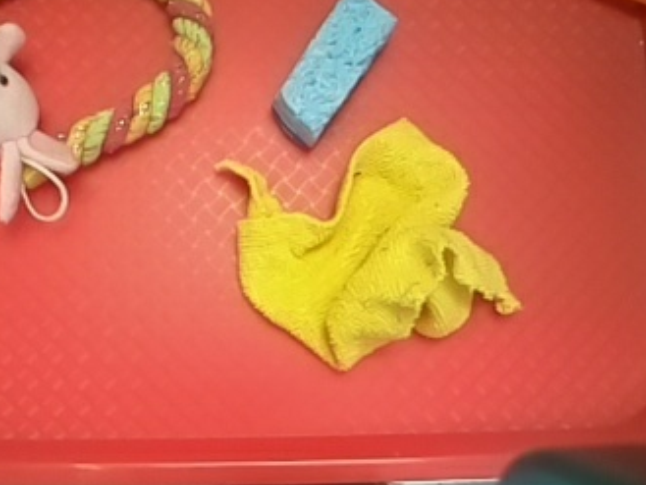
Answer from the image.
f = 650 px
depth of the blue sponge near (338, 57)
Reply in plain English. Maybe 28.3 centimeters.
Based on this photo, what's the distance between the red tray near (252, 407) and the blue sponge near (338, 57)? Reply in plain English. ~15.2 centimeters
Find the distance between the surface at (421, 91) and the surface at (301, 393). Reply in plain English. Close to 14.6 centimeters.
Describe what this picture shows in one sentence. A crumpled yellow cloth, a blue sponge-like block, and a pink plush toy beside a colorful twisted ring lie on a red textured tray.
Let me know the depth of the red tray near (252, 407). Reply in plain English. Maybe 27.1 centimeters.
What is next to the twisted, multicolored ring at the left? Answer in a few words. A pink plush toy
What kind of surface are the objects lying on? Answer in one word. Tray
